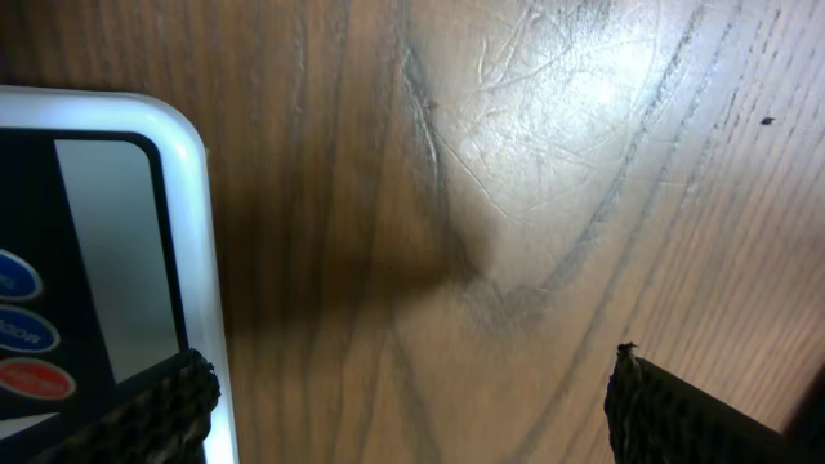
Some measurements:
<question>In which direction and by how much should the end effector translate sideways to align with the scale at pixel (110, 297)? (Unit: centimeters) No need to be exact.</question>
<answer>It's 7 cm to the left.</answer>
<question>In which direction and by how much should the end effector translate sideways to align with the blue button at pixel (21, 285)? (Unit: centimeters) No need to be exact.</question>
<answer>It's 8 cm to the left.</answer>
